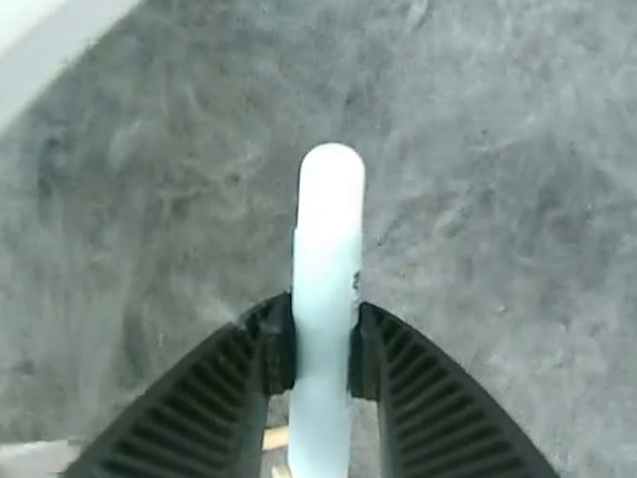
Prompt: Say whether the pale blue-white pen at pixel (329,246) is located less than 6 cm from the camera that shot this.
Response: no

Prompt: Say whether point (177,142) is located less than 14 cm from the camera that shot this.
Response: no

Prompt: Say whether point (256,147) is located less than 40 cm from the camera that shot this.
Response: yes

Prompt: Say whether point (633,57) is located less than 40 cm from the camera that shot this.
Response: yes

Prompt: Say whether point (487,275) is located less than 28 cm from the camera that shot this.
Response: yes

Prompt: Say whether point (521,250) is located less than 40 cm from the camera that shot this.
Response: yes

